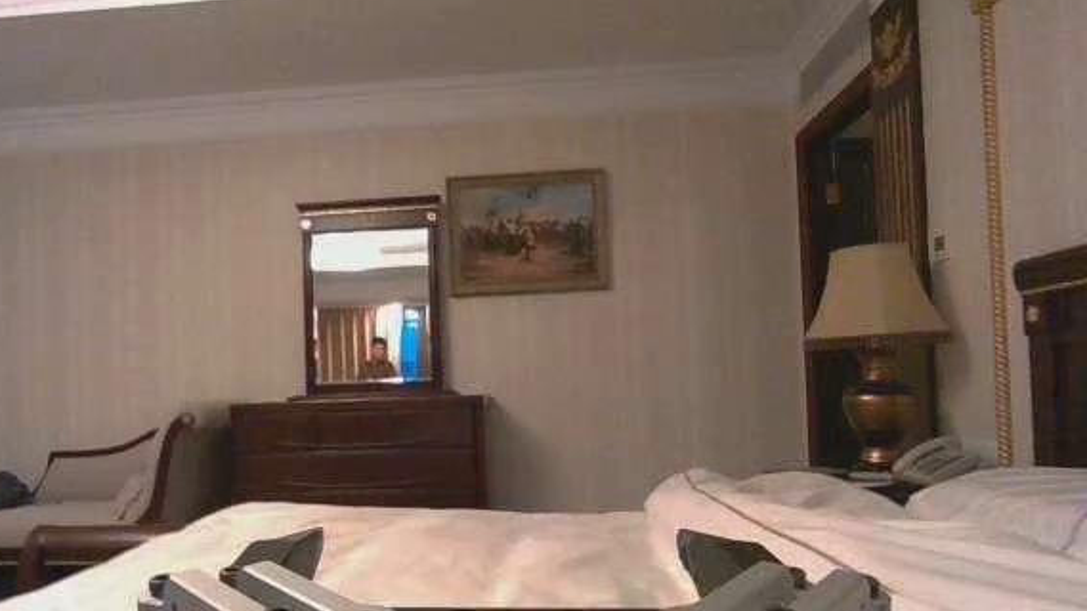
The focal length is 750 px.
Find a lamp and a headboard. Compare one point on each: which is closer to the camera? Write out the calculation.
Lamp: at (877, 308), depth: about 214.9 cm
Headboard: at (1051, 281), depth: about 171.9 cm
Comparison: 171.9 < 214.9
Closer to the camera: headboard
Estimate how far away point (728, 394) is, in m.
3.468
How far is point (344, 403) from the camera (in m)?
3.172
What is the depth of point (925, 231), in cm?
235.6
